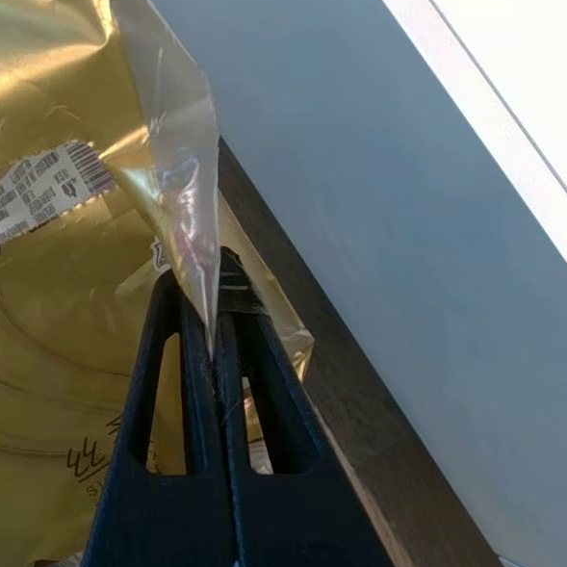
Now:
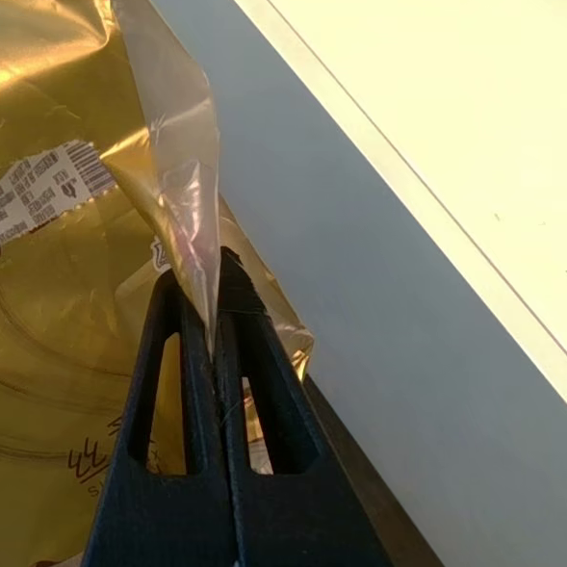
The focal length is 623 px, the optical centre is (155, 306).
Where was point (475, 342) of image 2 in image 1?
[552, 314]
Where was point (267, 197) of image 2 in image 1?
[299, 110]
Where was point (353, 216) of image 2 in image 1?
[411, 146]
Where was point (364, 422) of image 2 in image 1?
[393, 362]
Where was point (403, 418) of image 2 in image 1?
[441, 368]
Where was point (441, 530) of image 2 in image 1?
[467, 477]
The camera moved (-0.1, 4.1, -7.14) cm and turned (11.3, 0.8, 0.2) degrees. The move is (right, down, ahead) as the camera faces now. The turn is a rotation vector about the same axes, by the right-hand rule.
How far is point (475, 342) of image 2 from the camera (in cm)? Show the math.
Match in image 1: (552, 314)
Lens distortion: small
With the camera's turn undone = (552, 314) rotated by (-11.3, -0.8, -0.2) degrees = (549, 437)
Parallax in y = 437 - 342 = 95 px
Pixels from centre = 437 - 306 = 131 px
Depth = (focal length × move down - pixels from centre × move ahead) / parallax = (623 × 4.1 - 131 × (-7.14)) / 95 = (2554.3 - (-935.34)) / 95 = 3489.64 / 95 = 36.7 cm
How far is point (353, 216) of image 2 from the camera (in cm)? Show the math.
Match in image 1: (411, 146)
Lens distortion: small
With the camera's turn undone = (411, 146) rotated by (-11.3, -0.8, -0.2) degrees = (393, 272)
Parallax in y = 272 - 216 = 56 px
Pixels from centre = 272 - 306 = -34 px
Depth = (focal length × move down - pixels from centre × move ahead) / parallax = (623 × 4.1 - (-34) × (-7.14)) / 56 = (2554.3 - 242.76) / 56 = 2311.54 / 56 = 41.3 cm
